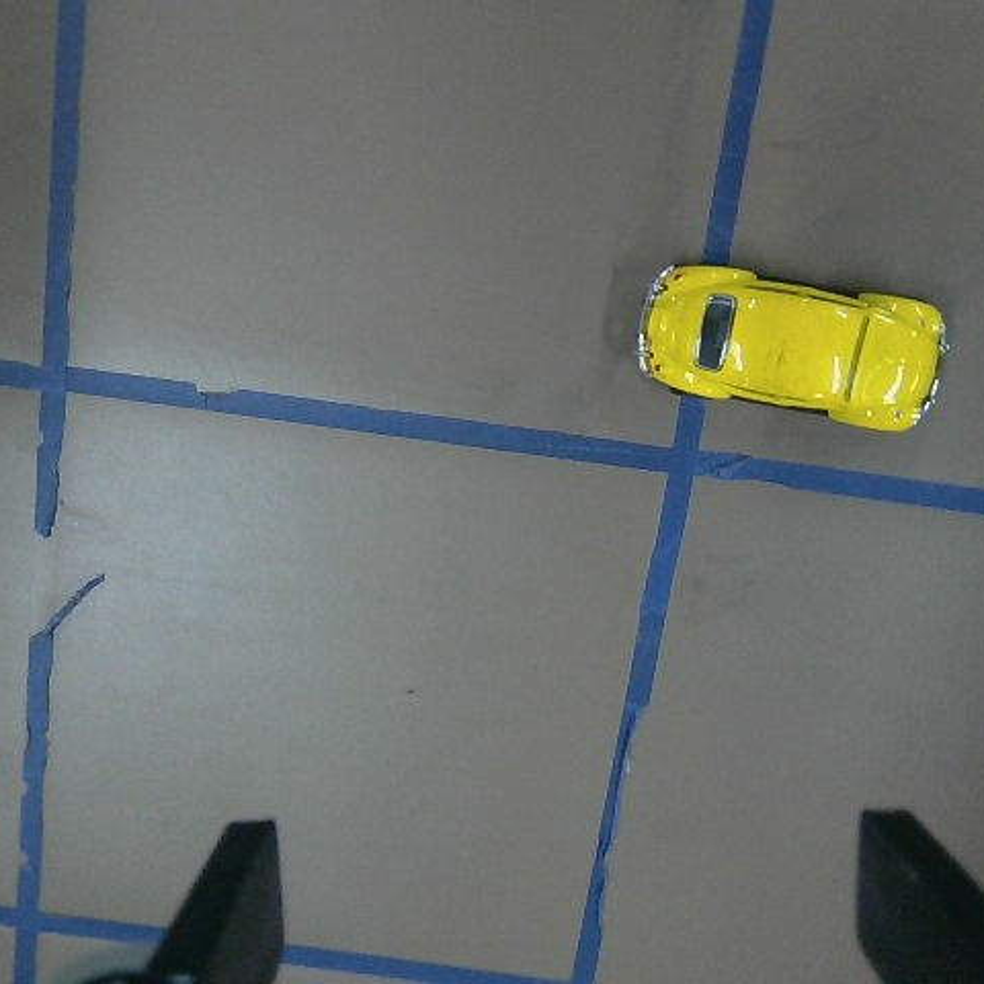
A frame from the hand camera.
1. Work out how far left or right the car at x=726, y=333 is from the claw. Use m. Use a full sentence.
In the left-right direction, the car at x=726, y=333 is displaced from the claw by 0.070 m to the right.
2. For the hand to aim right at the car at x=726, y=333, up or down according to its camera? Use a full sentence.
As shown by the wrist cam, the gripper reaches the car at x=726, y=333 in aim by moving up.
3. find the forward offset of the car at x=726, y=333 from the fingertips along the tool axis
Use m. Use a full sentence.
The along-axis distance from the fingertips to the car at x=726, y=333 works out to 0.183 m.
